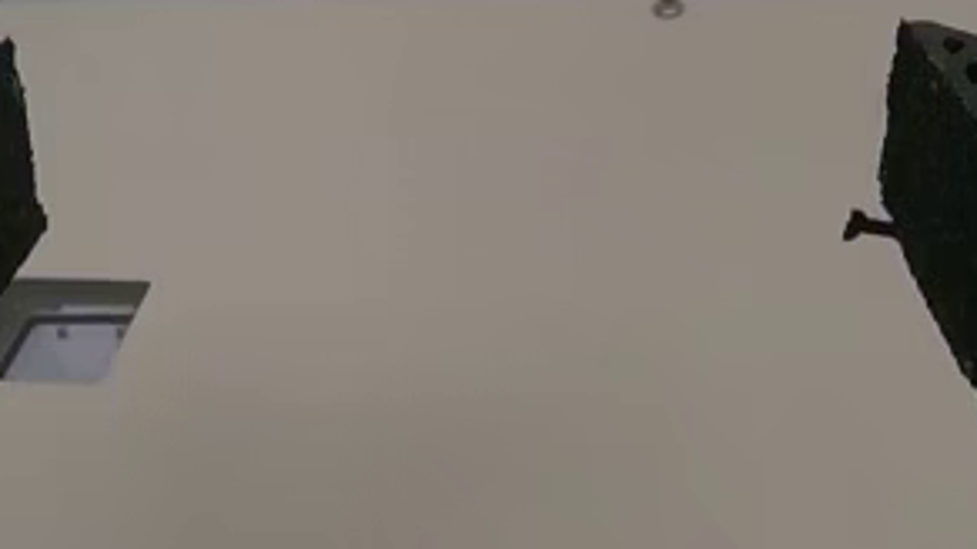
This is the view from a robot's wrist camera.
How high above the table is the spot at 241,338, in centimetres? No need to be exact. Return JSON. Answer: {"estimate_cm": 0}
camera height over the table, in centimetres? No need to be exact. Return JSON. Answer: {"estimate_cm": 36}
